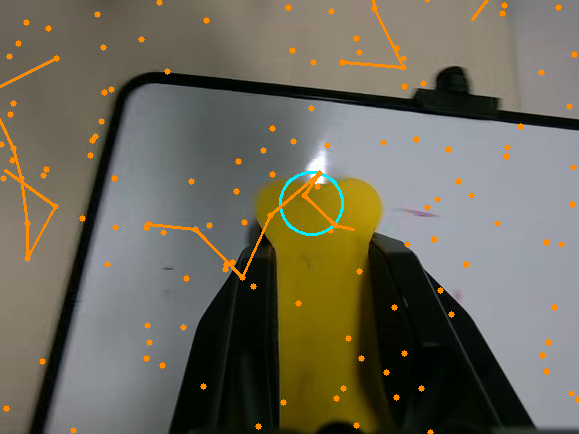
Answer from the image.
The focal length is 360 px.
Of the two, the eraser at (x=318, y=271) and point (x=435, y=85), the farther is point (x=435, y=85).
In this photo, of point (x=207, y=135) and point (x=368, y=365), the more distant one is point (x=207, y=135).
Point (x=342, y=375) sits 8.1 cm from the camera.
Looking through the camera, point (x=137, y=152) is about 11.9 cm away.
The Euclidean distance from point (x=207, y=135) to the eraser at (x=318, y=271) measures 6.4 cm.
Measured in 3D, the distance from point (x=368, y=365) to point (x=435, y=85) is 11.8 cm.
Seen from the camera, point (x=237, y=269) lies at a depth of 8.3 cm.
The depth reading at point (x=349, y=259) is 9.3 cm.
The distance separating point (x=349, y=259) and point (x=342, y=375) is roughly 2.8 cm.
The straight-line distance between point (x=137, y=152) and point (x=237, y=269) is 6.2 cm.
